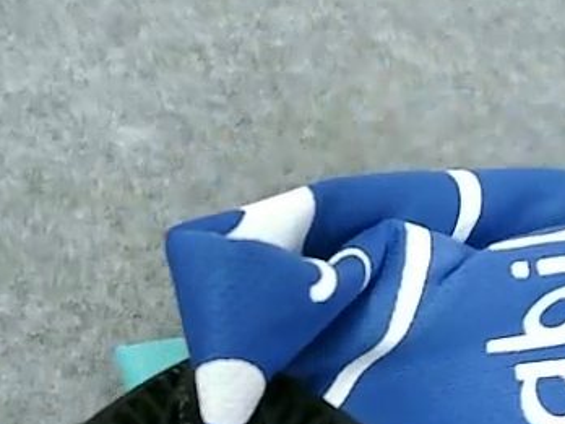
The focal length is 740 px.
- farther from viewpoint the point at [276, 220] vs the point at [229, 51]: the point at [229, 51]
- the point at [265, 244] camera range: 0.12 m
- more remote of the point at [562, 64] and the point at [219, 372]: the point at [562, 64]
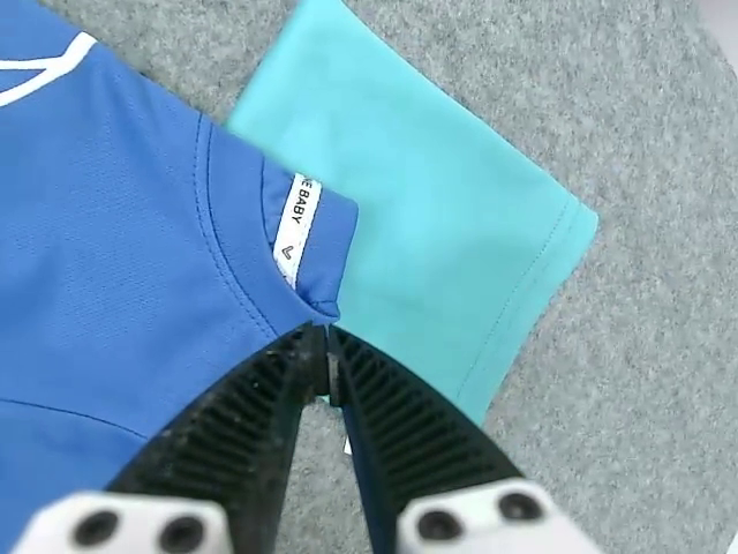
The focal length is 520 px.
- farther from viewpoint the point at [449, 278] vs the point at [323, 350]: the point at [449, 278]
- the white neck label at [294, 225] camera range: 0.19 m
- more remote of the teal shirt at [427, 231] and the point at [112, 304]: the teal shirt at [427, 231]
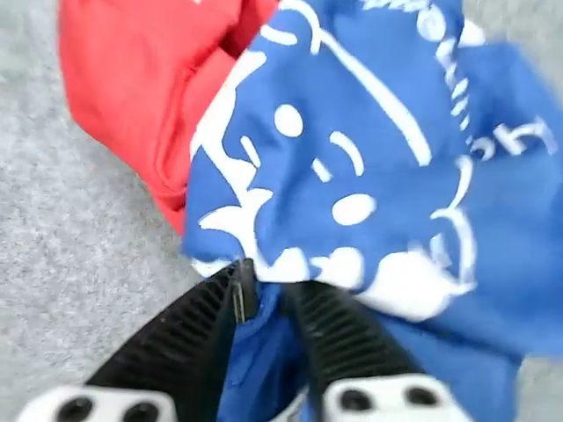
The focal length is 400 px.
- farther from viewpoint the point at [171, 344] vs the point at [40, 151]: the point at [40, 151]
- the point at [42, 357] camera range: 0.23 m
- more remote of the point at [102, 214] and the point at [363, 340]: the point at [102, 214]
